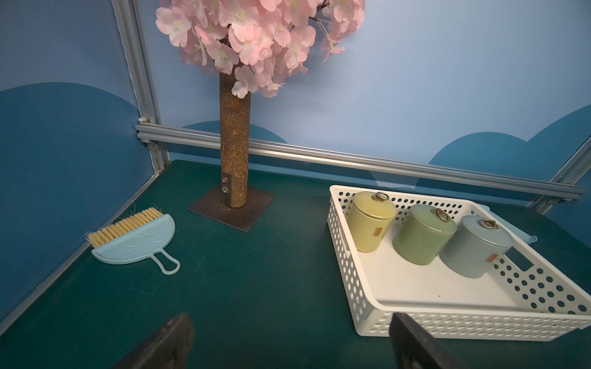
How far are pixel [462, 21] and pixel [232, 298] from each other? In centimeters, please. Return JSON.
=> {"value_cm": 67.3}
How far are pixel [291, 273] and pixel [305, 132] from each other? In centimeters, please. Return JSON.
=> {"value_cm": 37.8}
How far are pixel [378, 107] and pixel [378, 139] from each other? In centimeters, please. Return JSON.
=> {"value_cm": 8.3}
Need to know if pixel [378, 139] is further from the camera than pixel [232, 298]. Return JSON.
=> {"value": true}
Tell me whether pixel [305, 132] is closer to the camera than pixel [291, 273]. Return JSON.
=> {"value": false}
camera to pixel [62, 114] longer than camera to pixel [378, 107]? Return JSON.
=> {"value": false}
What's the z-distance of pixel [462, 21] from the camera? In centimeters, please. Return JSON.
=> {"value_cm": 43.8}
